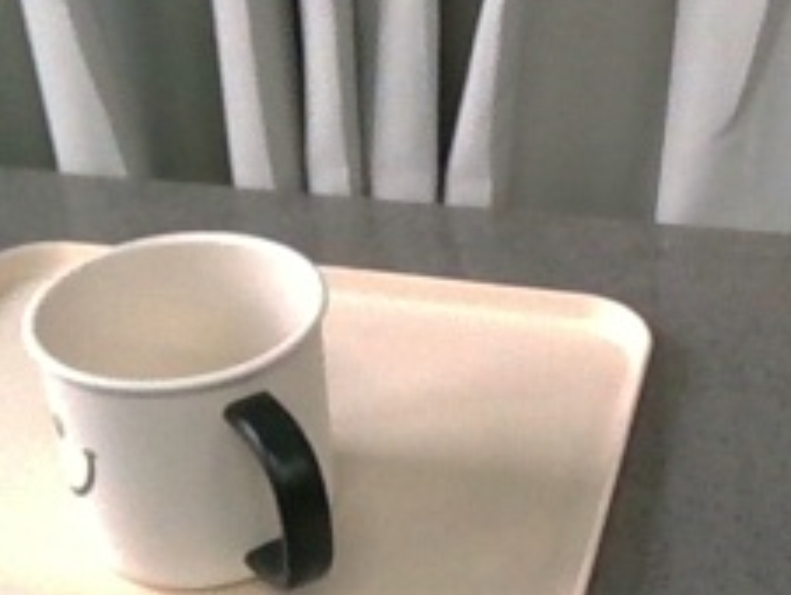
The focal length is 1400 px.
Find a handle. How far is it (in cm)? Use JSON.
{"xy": [292, 561], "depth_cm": 41.9}
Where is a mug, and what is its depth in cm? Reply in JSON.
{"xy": [173, 344], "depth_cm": 48.3}
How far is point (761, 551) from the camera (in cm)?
47.5
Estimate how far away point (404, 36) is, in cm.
64.8
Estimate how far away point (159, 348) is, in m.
0.482
